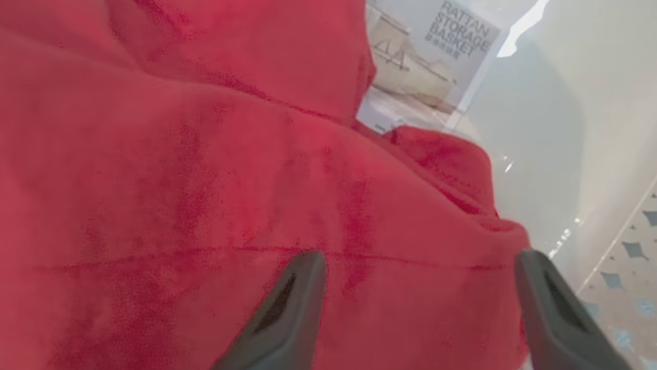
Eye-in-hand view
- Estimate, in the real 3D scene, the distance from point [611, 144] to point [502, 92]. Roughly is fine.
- 4cm
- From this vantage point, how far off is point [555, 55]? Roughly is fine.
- 16cm
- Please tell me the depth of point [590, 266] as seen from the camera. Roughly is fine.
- 15cm
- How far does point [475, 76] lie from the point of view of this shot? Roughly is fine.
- 17cm
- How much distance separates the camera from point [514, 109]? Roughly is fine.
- 17cm
